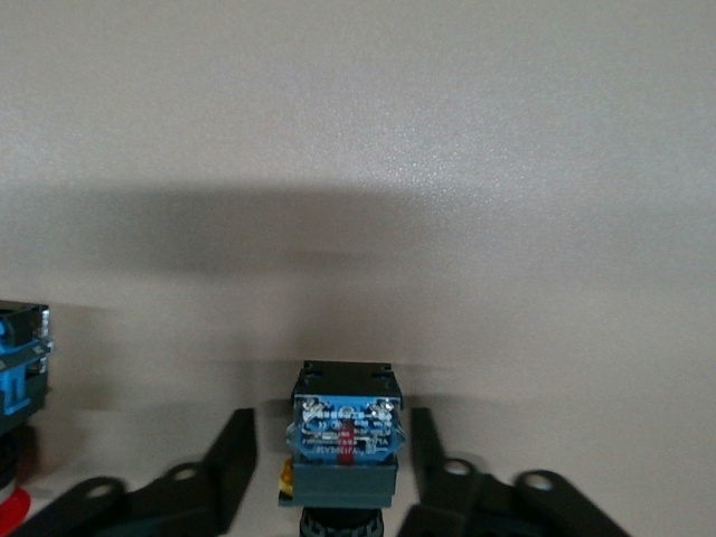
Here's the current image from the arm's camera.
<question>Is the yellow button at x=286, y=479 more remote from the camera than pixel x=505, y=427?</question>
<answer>no</answer>
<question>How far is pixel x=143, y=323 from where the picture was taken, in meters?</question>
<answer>It's about 0.152 m away.</answer>
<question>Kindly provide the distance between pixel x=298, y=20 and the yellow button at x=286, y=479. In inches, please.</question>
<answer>About 5.8 in apart.</answer>
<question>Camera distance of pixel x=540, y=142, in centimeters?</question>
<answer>Somewhere near 14.6 cm.</answer>
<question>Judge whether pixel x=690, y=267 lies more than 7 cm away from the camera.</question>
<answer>yes</answer>
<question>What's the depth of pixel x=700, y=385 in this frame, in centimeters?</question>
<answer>Depth: 16.2 cm.</answer>
